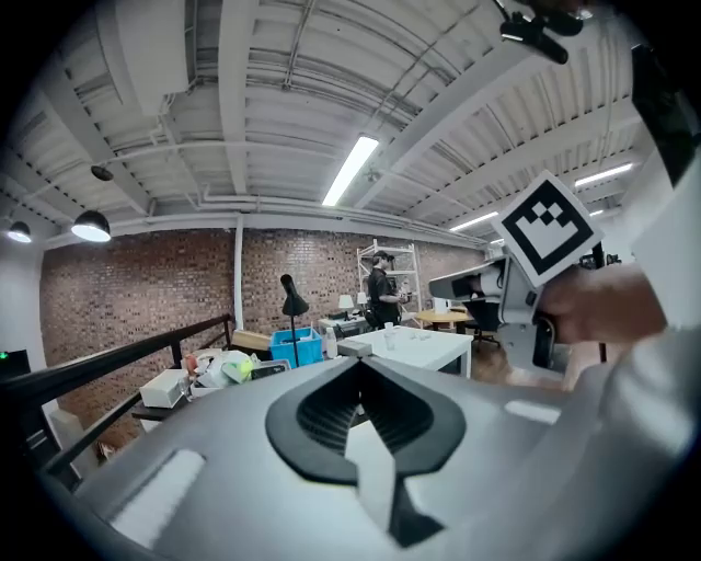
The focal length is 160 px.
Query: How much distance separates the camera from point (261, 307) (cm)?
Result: 240.1
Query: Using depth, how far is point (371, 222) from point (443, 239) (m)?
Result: 2.510
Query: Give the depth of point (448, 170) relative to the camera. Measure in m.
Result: 2.348
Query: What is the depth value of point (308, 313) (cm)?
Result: 271.4
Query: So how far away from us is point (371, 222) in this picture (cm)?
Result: 357.0
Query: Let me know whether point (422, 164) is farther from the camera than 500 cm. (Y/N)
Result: N
